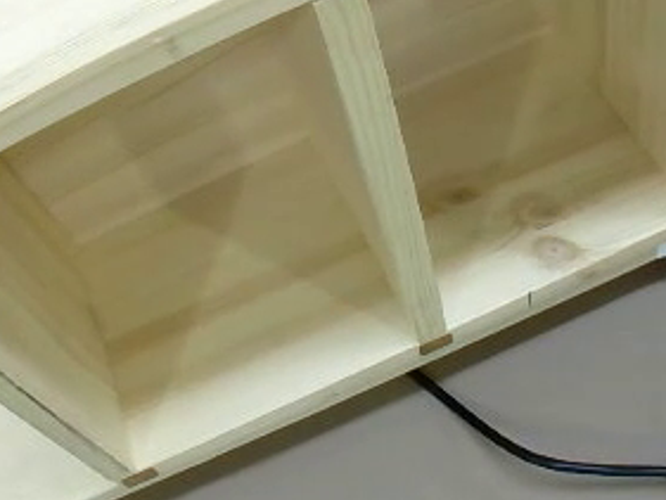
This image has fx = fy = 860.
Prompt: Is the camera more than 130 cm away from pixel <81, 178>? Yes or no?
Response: No.

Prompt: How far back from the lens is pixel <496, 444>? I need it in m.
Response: About 0.501 m.

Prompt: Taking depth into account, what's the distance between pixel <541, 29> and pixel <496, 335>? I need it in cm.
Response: About 21.4 cm.

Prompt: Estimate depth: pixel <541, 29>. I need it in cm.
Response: About 57.8 cm.

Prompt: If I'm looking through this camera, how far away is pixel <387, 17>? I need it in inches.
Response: About 20.9 in.

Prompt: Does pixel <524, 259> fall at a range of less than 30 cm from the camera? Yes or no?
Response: No.

